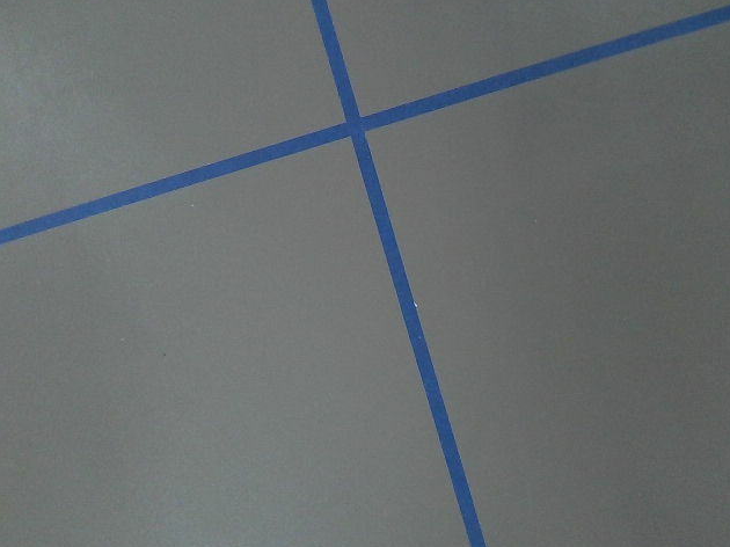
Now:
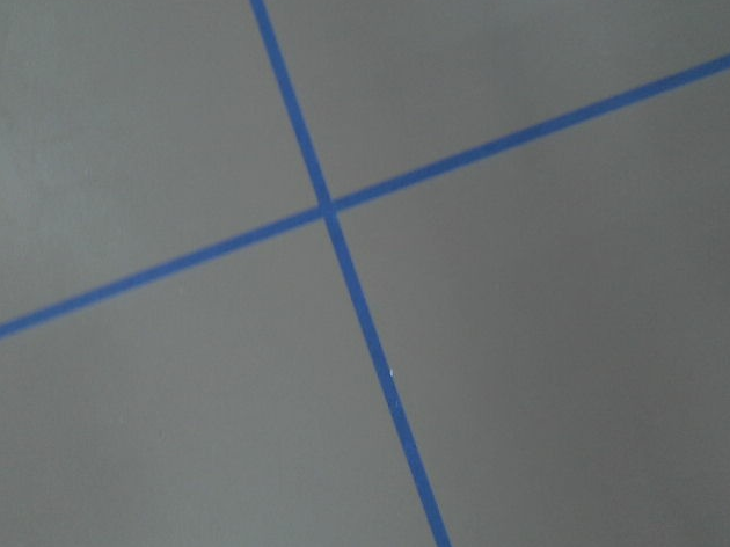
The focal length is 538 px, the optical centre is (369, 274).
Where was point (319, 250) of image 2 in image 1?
[344, 170]
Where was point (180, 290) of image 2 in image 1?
[192, 206]
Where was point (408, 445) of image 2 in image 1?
[429, 381]
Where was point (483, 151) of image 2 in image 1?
[528, 71]
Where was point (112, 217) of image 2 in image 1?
[120, 123]
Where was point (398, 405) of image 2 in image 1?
[420, 338]
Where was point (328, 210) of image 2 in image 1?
[356, 128]
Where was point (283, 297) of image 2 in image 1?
[303, 219]
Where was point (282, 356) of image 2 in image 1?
[299, 282]
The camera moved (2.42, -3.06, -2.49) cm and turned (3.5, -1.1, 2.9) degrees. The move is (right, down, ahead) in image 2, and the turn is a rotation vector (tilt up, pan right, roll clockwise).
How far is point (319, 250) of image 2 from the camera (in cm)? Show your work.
In image 1: (344, 170)
Lens distortion: small
With the camera's turn undone = (344, 170) rotated by (-3.5, 1.1, -2.9) degrees = (350, 205)
Parallax in y = 205 - 250 = -45 px
Pixels from centre = 205 - 274 = -69 px
Depth = (focal length * move down - pixels from centre * move ahead) / parallax = (538 * (-3.06) - (-69) * (-2.49)) / (-45) = (-1646.28 - 171.81) / (-45) = -1818.09 / (-45) = 40.4 cm
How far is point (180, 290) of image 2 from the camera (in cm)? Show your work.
In image 1: (192, 206)
Lens distortion: small
With the camera's turn undone = (192, 206) rotated by (-3.5, 1.1, -2.9) degrees = (202, 248)
Parallax in y = 248 - 290 = -42 px
Pixels from centre = 248 - 274 = -26 px
Depth = (focal length * move down - pixels from centre * move ahead) / parallax = (538 * (-3.06) - (-26) * (-2.49)) / (-42) = (-1646.28 - 64.74) / (-42) = -1711.02 / (-42) = 40.7 cm
